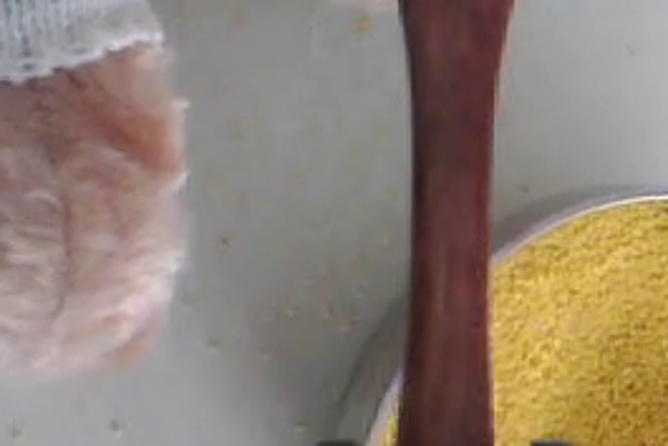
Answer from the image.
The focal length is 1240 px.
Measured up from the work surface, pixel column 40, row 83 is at 3.5 in.
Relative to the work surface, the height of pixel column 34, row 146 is 3.7 in.
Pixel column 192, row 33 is 0.0 in above the work surface.
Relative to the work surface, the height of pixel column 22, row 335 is 4.0 in.
